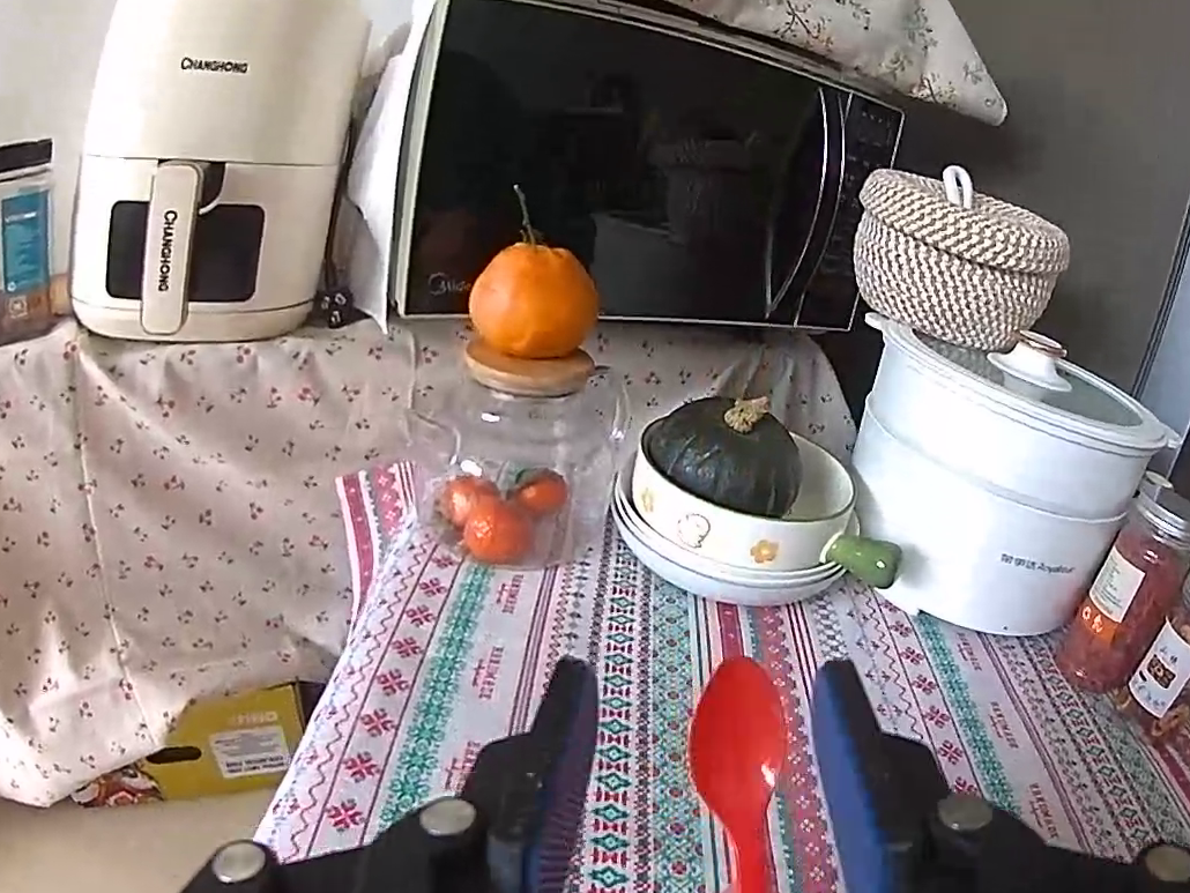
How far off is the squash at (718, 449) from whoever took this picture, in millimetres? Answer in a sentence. The camera sees the squash at (718, 449) at a depth of 434 mm.
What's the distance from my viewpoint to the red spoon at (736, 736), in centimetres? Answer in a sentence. In this image, the depth of the red spoon at (736, 736) is roughly 17.6 cm.
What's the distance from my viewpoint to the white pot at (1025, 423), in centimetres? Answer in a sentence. The distance between the lens and the white pot at (1025, 423) is 39.9 cm.
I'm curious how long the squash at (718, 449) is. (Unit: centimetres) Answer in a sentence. The longest measurement of the squash at (718, 449) is around 10.2 cm.
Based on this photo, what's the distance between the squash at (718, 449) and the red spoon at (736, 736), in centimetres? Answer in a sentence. The segment joining the squash at (718, 449) and the red spoon at (736, 736) has a length of 27.4 cm.
